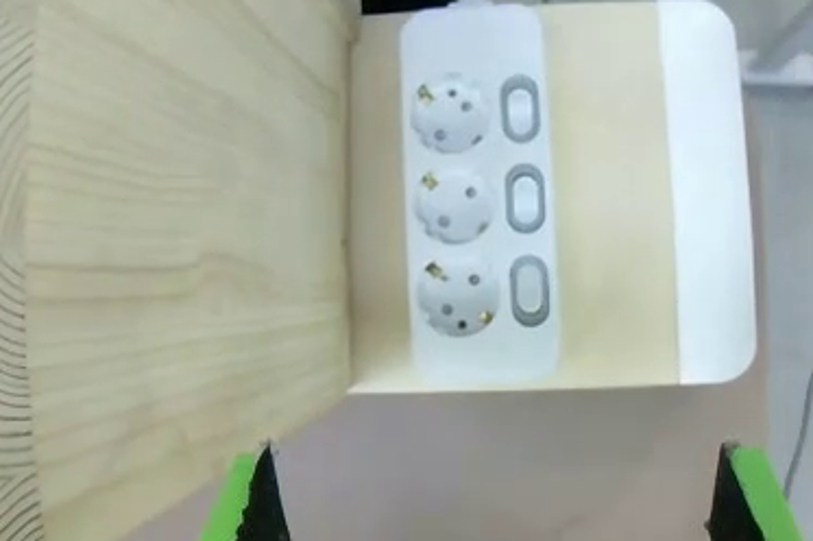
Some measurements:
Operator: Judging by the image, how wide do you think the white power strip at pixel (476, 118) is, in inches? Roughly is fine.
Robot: 3 in.
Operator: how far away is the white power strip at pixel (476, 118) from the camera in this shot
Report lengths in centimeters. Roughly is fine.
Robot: 36 cm.
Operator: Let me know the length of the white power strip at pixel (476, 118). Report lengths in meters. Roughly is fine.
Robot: 0.18 m.
